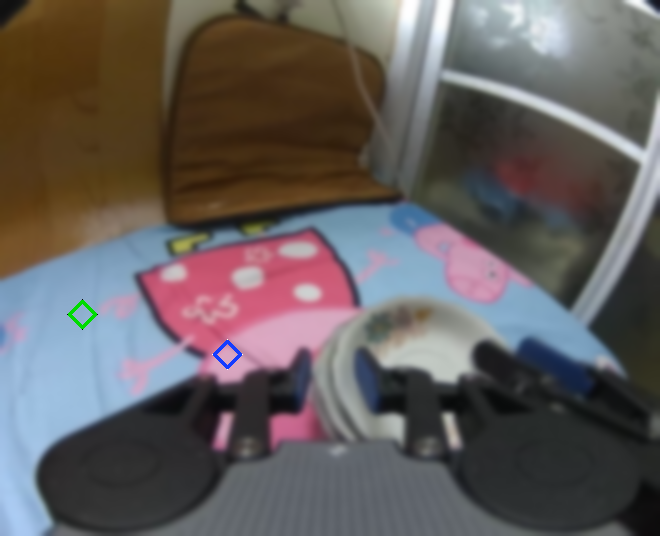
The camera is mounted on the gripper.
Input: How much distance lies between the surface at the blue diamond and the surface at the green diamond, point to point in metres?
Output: 0.148 m
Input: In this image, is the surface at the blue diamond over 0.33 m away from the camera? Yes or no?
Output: no
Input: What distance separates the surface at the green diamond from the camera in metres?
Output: 0.199 m
